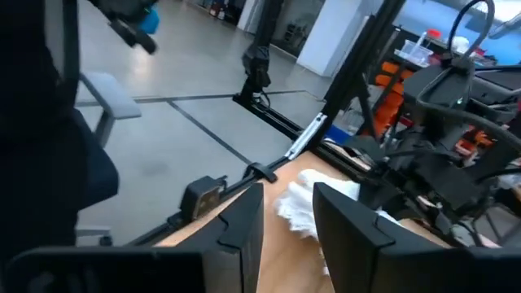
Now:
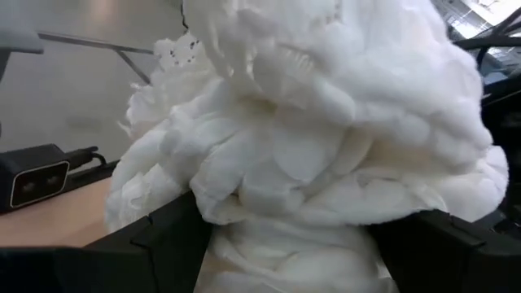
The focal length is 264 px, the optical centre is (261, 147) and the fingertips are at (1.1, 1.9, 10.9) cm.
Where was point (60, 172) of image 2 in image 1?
[215, 193]
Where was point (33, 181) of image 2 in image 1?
[204, 200]
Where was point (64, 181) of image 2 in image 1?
[217, 199]
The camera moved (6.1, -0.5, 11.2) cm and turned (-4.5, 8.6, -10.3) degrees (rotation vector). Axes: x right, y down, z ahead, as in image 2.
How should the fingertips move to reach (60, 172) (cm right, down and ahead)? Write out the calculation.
In image 1: (215, 193)
Lens distortion: small
With the camera's turn undone = (215, 193) rotated by (4.5, -8.6, 10.3) degrees = (168, 161)
Parallax in x = 168 - 60 = 108 px
Pixels from centre = 168 - 261 = -93 px
Depth = (focal length · move right - pixels from centre · move ahead) / parallax = (264 · 6.1 - (-93) · 11.2) / 108 = (1610.4 - (-1041.6)) / 108 = 2652 / 108 = 24.6 cm
Right of the camera ≈ -19.0 cm
Down from the camera ≈ 2.3 cm
Offset = (right, down, depth) - fingertips = (-19.0, 2.3, 24.6) - (1.1, 1.9, 10.9) = (-20.1, 0.4, 13.7) cm
Between the fingers? no
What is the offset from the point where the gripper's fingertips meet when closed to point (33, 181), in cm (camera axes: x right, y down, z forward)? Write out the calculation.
In image 1: (204, 200)
Lens distortion: small
With the camera's turn undone = (204, 200) rotated by (4.5, -8.6, 10.3) degrees = (155, 166)
Parallax in x = 155 - 33 = 122 px
Pixels from centre = 155 - 261 = -106 px
Depth = (focal length · move right - pixels from centre · move ahead) / parallax = (264 · 6.1 - (-106) · 11.2) / 122 = (1610.4 - (-1187.2)) / 122 = 2797.6 / 122 = 22.9 cm
Right of the camera ≈ -20.0 cm
Down from the camera ≈ 2.9 cm
Offset = (right, down, depth) - fingertips = (-20.0, 2.9, 22.9) - (1.1, 1.9, 10.9) = (-21.1, 1.0, 12.0) cm
Between the fingers? no
